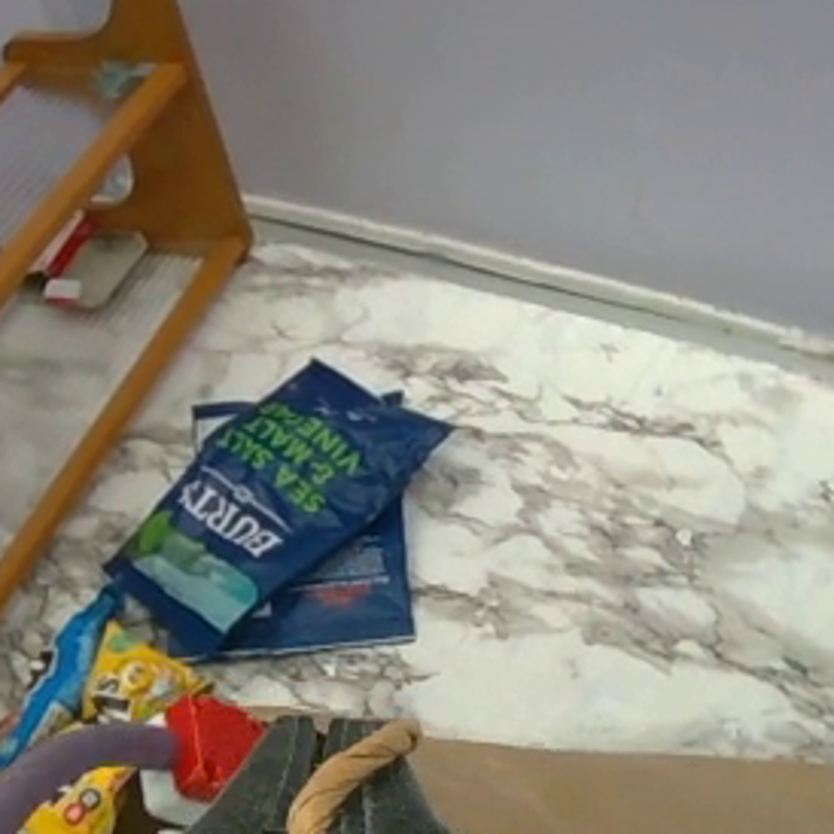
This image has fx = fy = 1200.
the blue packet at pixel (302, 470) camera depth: 0.679 m
